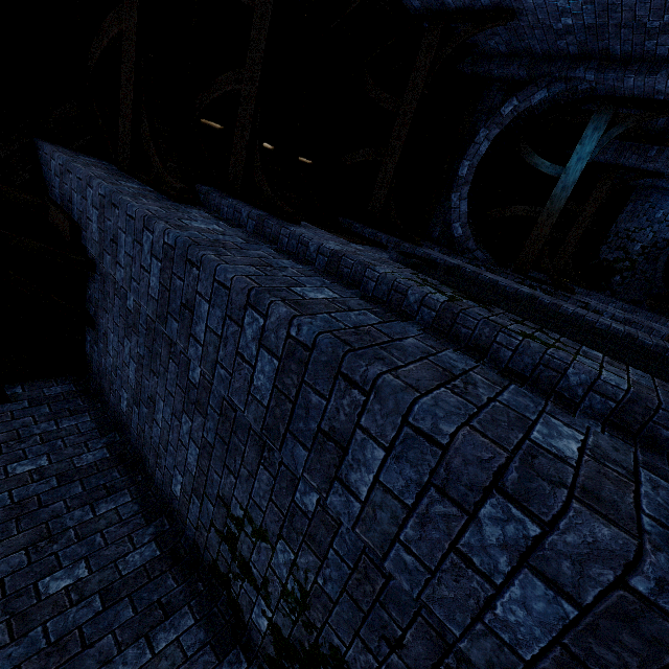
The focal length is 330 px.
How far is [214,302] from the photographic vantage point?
2.16 m

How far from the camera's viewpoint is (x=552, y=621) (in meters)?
1.07

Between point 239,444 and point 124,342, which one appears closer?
point 239,444

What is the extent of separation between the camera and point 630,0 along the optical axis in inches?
199

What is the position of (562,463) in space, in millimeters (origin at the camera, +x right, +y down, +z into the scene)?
(833, 471, 1220)

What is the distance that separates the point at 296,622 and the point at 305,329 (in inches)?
91.3

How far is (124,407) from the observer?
4.45m

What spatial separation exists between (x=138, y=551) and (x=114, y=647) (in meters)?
0.80

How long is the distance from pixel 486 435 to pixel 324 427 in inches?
29.1

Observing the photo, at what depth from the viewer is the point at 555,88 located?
7895 millimetres

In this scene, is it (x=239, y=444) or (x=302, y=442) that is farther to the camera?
(x=239, y=444)

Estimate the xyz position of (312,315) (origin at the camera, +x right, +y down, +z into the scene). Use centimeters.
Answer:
(-12, -10, 180)

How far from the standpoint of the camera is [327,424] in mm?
1627

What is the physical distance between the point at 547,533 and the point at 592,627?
28cm

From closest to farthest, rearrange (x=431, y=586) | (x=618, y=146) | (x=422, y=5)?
(x=431, y=586)
(x=422, y=5)
(x=618, y=146)

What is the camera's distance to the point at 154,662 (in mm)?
2807

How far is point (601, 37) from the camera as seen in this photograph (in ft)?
21.3

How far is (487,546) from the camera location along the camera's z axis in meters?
1.18

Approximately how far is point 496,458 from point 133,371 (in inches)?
166

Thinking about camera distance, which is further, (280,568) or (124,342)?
(124,342)

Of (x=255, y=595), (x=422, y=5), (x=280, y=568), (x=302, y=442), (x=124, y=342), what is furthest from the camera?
(x=422, y=5)

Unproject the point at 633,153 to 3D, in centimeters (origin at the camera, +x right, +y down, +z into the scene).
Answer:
(1037, -628, 1159)

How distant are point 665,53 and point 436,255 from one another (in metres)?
5.59
